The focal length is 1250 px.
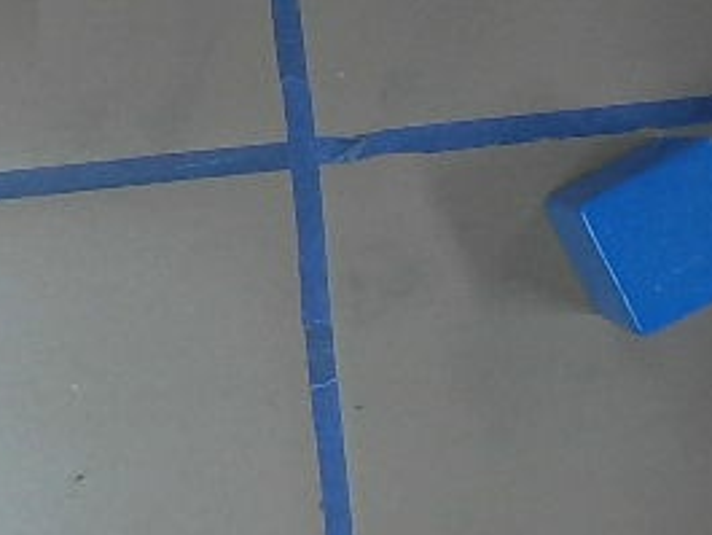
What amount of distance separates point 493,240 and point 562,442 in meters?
0.080

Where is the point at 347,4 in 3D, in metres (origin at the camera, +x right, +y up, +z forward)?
(-0.003, 0.092, 0.444)

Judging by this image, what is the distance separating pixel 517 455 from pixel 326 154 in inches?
5.19

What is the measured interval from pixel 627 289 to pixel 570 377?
64mm

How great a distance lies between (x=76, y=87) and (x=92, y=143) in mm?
20

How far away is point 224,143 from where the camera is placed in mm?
445

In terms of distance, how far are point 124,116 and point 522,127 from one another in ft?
0.464

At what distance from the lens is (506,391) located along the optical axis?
0.463m

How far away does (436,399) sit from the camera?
46.1 cm

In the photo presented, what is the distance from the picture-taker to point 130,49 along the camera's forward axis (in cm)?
43.9

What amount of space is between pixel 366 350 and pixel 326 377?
0.018m

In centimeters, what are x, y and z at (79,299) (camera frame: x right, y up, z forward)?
(-10.0, -1.2, 44.6)

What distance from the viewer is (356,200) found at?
1.481 ft

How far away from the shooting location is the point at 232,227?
1.471 feet

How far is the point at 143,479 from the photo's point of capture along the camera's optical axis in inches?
17.91

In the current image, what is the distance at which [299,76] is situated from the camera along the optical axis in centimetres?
44.5

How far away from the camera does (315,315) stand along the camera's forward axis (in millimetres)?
454

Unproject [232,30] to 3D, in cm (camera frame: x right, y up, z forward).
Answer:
(-4.4, 8.3, 44.1)
